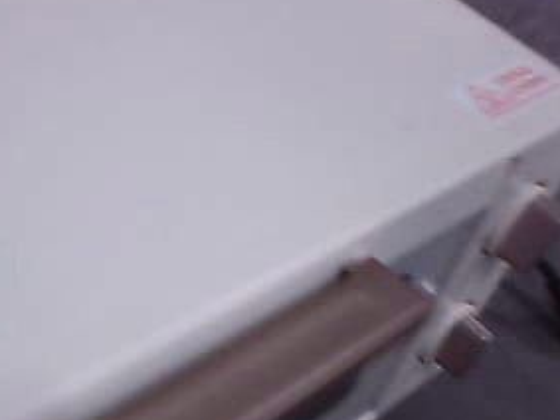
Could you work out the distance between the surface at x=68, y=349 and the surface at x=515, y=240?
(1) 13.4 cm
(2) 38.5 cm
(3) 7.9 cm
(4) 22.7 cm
(4) 22.7 cm
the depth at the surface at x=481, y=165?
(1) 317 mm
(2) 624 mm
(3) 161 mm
(1) 317 mm
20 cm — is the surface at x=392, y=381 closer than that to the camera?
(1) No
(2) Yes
(1) No
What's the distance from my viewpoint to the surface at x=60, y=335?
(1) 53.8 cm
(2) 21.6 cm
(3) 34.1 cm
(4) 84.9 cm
(2) 21.6 cm
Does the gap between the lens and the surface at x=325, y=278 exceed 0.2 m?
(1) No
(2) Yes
(2) Yes
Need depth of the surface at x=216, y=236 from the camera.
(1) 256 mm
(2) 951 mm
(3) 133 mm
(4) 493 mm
(1) 256 mm
